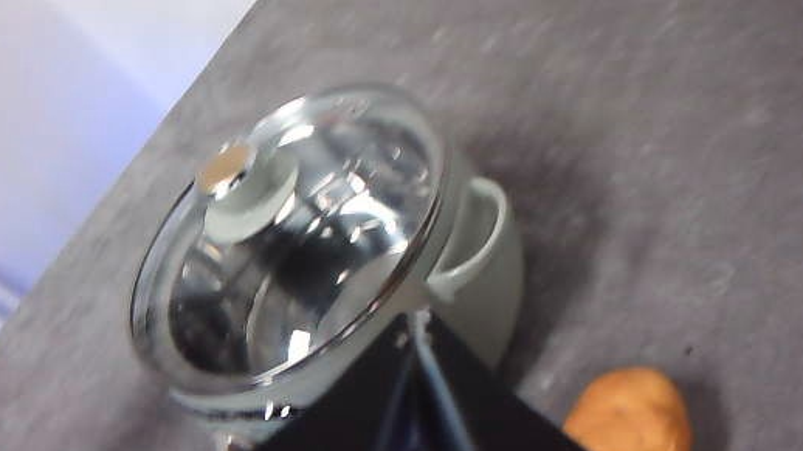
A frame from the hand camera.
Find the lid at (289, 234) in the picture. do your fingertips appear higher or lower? lower
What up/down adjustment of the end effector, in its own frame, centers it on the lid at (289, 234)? down by 147 millimeters
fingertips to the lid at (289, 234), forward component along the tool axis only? around 367 millimeters
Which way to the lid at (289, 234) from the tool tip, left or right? left
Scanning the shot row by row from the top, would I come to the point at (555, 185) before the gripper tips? yes
